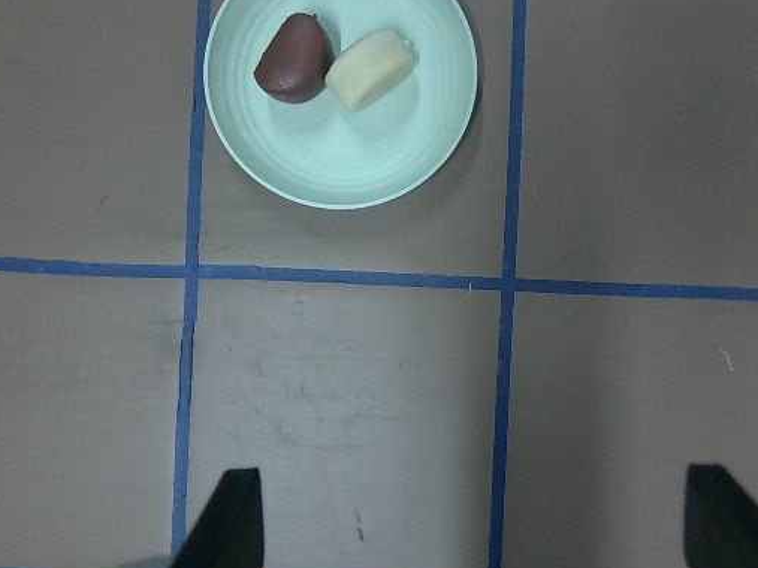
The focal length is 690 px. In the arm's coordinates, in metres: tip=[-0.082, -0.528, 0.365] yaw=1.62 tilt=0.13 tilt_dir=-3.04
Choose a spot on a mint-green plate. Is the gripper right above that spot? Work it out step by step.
Mint-green plate: at (316, 153)
Going straight down, the gripper lands at: (435, 319)
Error right in the image ≈ -0.089 m
Error up in the image ≈ 0.128 m
Image right, in the arm's axes = (cos(yaw), sin(yaw)) = (cos(1.62), sin(1.62)) = (-0.049, 0.999)
Image up, in the arm's axes = (-sin(yaw), cos(yaw)) = (-0.999, -0.049)
Move = error right · image right + error up · image up = -0.089 · (-0.049, 0.999) + 0.128 · (-0.999, -0.049) = (-0.124, -0.095) m
Goal = tip + move = (-0.082, -0.528) + (-0.124, -0.095) = (-0.206, -0.623) m
Length of the move = √((-0.124)² + (-0.095)²) = 0.156 m
Lined up (within 0.02 m)? 0.156 ≥ 0.02, so no
